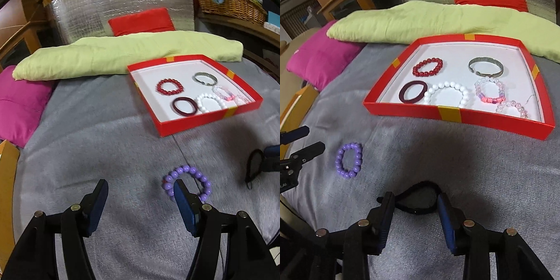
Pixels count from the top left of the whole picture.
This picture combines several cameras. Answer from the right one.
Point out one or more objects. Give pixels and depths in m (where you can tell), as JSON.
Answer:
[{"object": "pale clear bead bracelet", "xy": [512, 108]}, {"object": "magenta pillow", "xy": [320, 60], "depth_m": 0.394}, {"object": "red bead bracelet", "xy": [427, 67]}, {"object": "dark maroon ring bracelet", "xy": [413, 92]}, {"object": "grey cloth", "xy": [494, 180], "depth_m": 0.128}, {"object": "silver bangle", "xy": [486, 67]}]

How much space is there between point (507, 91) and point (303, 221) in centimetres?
43.1

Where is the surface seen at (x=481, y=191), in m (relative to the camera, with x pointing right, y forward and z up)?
(0.061, 0.127, -0.049)

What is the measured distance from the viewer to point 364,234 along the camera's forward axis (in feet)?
0.204

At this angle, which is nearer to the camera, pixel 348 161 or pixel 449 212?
pixel 449 212

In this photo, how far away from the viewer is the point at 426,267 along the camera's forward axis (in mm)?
101

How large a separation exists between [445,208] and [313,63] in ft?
2.080

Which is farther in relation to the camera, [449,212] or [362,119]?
[362,119]

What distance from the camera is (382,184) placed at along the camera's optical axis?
0.535ft

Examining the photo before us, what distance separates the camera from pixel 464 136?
165mm

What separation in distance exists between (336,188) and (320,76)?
44.6 centimetres

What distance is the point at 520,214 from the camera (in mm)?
102

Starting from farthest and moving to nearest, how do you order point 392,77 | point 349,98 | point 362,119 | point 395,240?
point 349,98
point 392,77
point 362,119
point 395,240

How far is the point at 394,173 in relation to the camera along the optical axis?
0.544 feet

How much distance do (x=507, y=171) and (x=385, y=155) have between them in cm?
14.7

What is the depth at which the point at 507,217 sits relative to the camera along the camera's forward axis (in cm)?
10.5

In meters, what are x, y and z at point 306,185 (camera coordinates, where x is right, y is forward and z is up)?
(-0.224, 0.211, -0.083)

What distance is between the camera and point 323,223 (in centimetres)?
16.0
